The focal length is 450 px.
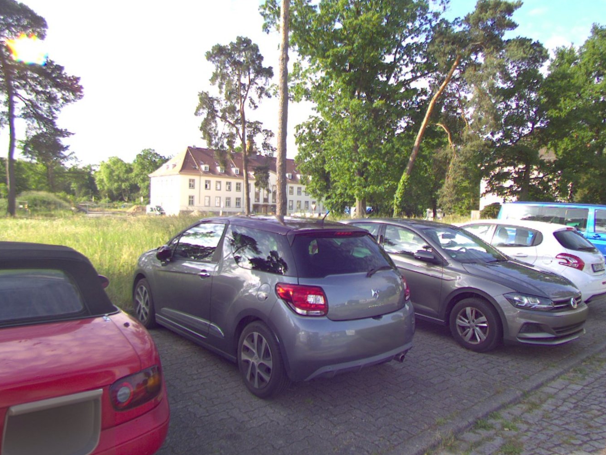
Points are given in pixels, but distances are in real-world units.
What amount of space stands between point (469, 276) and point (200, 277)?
3178 millimetres

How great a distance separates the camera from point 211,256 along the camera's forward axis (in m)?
4.49

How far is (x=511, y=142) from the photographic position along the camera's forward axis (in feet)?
152

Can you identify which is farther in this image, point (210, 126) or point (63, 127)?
point (210, 126)

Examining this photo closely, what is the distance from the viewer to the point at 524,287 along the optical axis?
5.09 metres

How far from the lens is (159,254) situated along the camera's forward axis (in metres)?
4.97

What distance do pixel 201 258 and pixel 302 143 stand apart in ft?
235

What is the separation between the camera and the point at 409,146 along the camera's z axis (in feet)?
135

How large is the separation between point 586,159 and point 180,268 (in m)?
50.3

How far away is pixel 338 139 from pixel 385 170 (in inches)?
246

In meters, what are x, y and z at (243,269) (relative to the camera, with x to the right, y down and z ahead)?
(-0.54, 0.36, 4.04)

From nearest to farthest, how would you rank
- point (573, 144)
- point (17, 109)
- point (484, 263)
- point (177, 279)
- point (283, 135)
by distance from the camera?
point (177, 279) → point (484, 263) → point (283, 135) → point (17, 109) → point (573, 144)

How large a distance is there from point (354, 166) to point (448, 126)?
8.90 meters

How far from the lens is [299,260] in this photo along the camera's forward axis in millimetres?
3641

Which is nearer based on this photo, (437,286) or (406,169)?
(437,286)

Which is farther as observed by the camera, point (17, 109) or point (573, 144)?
point (573, 144)

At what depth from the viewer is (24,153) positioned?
40.5 m

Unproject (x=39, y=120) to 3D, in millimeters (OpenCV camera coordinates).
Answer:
(-24010, -9391, 39979)

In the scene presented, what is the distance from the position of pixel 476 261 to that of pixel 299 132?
69.9m

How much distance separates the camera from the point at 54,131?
40.4 meters

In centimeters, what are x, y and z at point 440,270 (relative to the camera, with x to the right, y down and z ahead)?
(172, 52, 569)

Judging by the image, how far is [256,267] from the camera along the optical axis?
12.7ft

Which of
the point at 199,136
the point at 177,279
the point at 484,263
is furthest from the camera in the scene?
the point at 199,136
